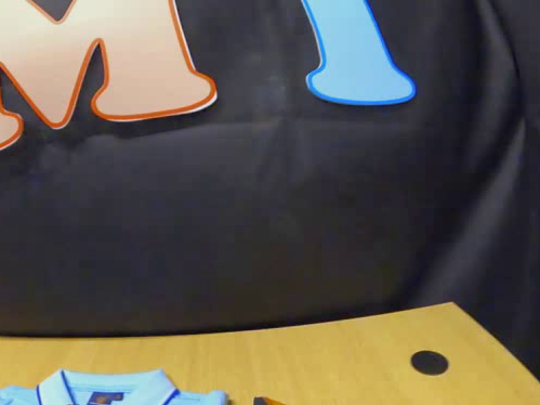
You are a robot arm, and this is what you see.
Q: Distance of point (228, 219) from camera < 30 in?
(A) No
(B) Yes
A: (B)
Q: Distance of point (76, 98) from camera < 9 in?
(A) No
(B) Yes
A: (A)
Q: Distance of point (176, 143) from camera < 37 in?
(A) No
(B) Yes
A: (B)
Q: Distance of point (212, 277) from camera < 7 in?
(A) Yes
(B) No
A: (B)
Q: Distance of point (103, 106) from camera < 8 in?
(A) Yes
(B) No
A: (B)
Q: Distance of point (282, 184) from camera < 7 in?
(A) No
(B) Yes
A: (A)
